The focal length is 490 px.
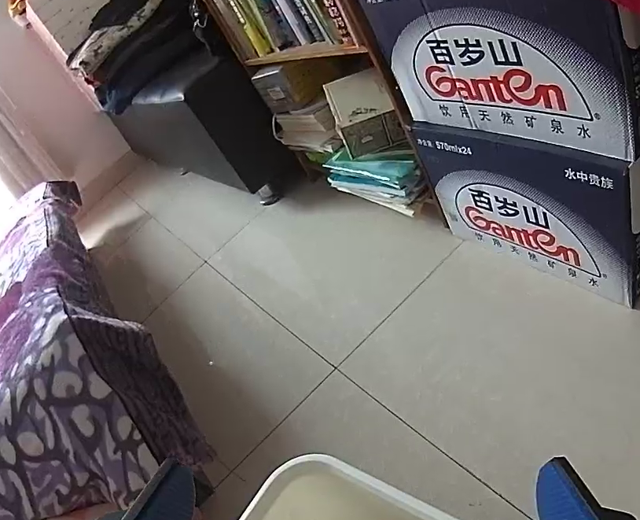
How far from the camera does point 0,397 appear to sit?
1.628ft

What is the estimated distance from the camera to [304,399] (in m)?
0.749

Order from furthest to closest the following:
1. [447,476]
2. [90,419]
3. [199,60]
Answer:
[199,60] → [447,476] → [90,419]

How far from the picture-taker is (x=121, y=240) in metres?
1.697

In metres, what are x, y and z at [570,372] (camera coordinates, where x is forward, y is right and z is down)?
(0.564, 0.328, 0.140)

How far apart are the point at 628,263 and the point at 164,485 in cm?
61.6

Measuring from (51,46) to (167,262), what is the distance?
1237mm

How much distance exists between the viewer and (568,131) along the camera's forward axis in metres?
0.501

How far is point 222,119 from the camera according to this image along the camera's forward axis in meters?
1.104

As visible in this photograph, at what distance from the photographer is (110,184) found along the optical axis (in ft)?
7.709

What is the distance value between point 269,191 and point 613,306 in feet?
2.965

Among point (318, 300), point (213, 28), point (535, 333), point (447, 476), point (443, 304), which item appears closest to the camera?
point (447, 476)

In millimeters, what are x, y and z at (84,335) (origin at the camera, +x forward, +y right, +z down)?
(555, -298, 84)

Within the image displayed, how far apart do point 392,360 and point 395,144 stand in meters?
0.385

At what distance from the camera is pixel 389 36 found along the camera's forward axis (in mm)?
628

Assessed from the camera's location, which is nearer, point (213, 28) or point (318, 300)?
point (318, 300)

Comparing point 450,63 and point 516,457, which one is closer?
point 516,457

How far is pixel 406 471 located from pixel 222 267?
2.418 feet

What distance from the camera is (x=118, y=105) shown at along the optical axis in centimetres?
157.5

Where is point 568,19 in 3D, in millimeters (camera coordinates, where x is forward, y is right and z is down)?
(395, 234, -251)

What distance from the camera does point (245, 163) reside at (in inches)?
46.49

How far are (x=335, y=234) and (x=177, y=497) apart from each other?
951mm

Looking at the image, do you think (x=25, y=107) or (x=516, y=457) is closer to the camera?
(x=516, y=457)
